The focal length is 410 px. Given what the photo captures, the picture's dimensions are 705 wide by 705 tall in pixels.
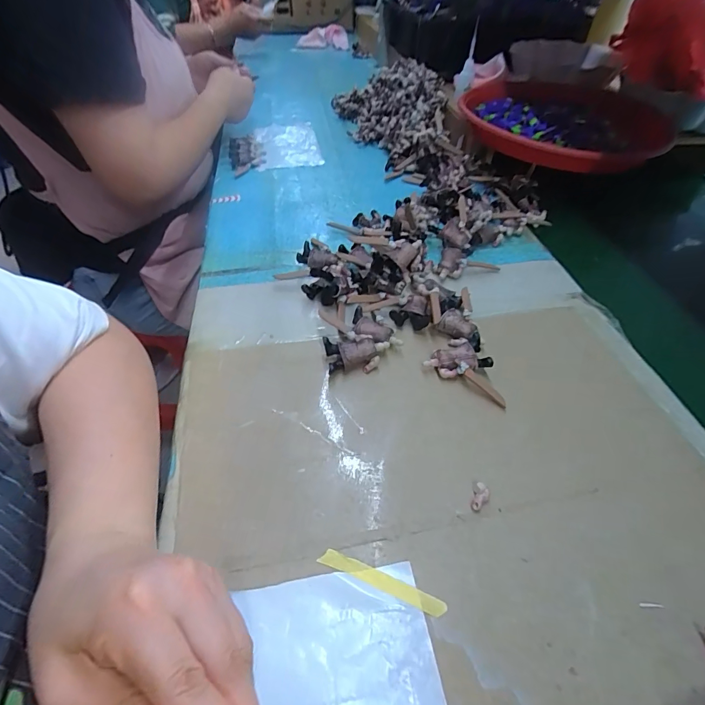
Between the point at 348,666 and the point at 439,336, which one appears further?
the point at 439,336

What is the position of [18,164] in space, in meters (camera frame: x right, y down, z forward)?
(-0.491, -0.276, 0.599)

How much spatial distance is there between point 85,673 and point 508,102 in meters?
0.794

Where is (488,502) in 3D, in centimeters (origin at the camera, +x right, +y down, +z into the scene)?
(9.8, 10.8, 29.5)

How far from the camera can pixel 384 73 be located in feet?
2.522

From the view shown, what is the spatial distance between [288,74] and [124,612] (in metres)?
1.345

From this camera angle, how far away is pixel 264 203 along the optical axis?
0.611 metres

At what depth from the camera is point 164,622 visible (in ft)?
0.559

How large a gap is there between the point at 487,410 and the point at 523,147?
367 millimetres

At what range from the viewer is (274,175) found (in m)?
0.664

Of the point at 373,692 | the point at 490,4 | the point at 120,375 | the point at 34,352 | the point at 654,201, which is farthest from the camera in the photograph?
the point at 490,4

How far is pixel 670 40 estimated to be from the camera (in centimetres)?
65.4

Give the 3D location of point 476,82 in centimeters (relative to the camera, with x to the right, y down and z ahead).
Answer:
(21.8, -47.6, 71.9)

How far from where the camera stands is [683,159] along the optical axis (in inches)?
23.47

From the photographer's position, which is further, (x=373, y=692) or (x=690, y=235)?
(x=690, y=235)

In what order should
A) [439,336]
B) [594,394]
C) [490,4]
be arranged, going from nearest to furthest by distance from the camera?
[594,394], [439,336], [490,4]

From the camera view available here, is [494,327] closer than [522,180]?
Yes

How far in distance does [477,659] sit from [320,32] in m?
1.634

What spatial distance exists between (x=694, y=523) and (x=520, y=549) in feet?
0.416

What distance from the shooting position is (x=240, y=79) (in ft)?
2.391

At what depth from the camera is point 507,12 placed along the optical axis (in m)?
0.809

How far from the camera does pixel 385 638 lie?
24.0 cm

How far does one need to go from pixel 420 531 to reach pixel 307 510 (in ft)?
0.266
